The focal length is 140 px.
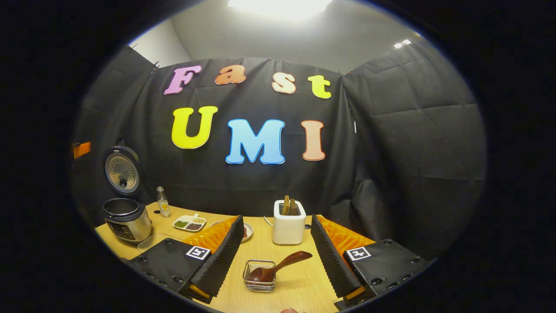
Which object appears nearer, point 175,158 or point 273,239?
point 273,239

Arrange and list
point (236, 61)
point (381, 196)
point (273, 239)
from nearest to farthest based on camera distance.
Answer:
1. point (273, 239)
2. point (381, 196)
3. point (236, 61)

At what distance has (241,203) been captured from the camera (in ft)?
2.838

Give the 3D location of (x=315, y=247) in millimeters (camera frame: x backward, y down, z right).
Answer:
(-441, 410, 152)

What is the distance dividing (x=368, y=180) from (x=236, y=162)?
3.037 feet

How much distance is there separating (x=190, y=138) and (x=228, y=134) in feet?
0.895

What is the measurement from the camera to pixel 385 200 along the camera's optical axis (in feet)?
2.083

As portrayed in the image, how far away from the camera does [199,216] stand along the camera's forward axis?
0.667m

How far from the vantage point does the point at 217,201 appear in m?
0.830

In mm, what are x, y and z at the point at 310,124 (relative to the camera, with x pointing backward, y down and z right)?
(-966, -285, 239)

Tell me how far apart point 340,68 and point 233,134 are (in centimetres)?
142.8

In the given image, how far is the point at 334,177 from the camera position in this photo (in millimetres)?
972

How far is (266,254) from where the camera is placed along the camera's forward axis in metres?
0.405

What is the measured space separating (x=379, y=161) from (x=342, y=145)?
0.341 metres

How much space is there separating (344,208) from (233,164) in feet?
2.949

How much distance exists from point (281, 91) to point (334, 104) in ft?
1.541

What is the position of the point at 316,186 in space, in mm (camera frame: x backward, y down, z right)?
(-961, 225, 275)

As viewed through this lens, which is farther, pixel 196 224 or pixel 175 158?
pixel 175 158

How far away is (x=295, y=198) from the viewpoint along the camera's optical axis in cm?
93.2

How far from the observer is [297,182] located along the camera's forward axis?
93.4cm

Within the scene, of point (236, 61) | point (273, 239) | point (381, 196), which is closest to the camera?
point (273, 239)

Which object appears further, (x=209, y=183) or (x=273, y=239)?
(x=209, y=183)

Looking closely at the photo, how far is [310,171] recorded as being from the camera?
0.951 m
